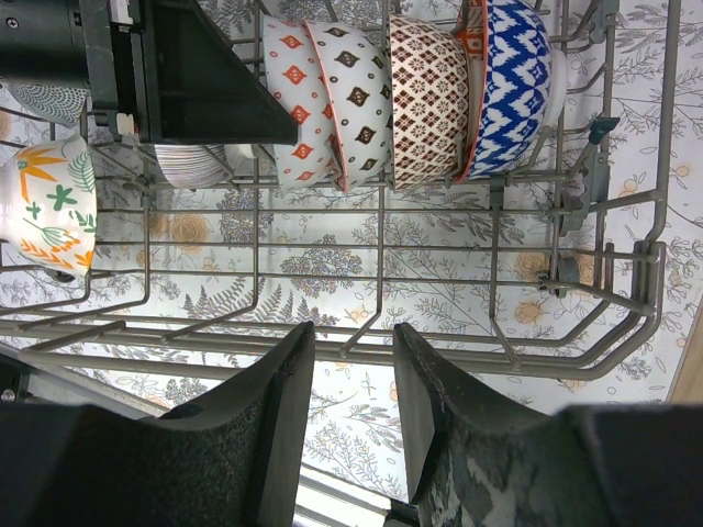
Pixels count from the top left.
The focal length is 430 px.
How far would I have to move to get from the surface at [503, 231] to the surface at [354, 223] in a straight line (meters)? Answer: Looks like 0.128 m.
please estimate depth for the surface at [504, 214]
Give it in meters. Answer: Close to 0.358 m.
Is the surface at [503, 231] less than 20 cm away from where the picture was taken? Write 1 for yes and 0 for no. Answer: 0
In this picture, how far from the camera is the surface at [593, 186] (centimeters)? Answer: About 27.9 cm.
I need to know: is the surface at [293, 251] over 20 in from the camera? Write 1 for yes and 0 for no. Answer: 0
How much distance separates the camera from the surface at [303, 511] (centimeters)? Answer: The camera is 41.1 cm from the surface at [303, 511].
